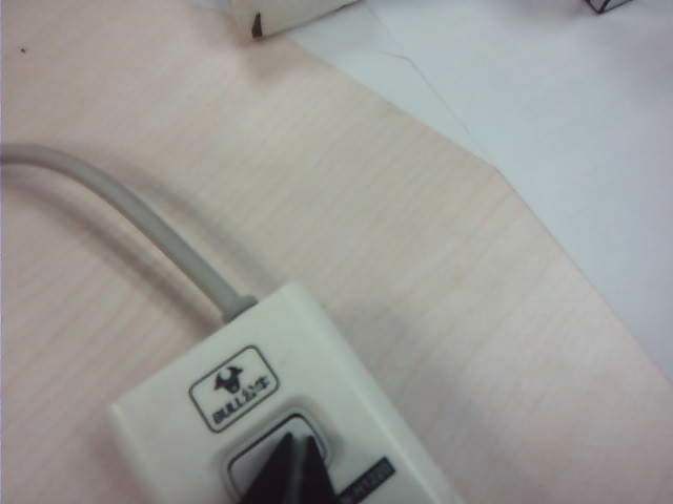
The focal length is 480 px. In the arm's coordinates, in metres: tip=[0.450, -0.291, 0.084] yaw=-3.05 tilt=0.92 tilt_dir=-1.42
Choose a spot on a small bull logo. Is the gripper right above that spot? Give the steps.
Small bull logo: pixel (233, 387)
Spot straight below the gripper: (322, 449)
Error right in the picture ≈ -0.018 m
Error up in the picture ≈ 0.012 m
Picture right, in the arm's axes = (cos(yaw), sin(yaw)) = (cos(-3.05), sin(-3.05)) = (-0.996, -0.091)
Picture up, in the arm's axes = (-sin(yaw), cos(yaw)) = (0.091, -0.996)
Move = error right × picture right + error up × picture up = -0.018 × (-0.996, -0.091) + 0.012 × (0.091, -0.996) = (0.019, -0.010) m
Target = tip + move = (0.450, -0.291) + (0.019, -0.010) = (0.469, -0.301) m
Distance to move = √(0.019² + (-0.010)²) = 0.021 m
Lined up (within 0.02 m)? 0.021 ≥ 0.02, so no
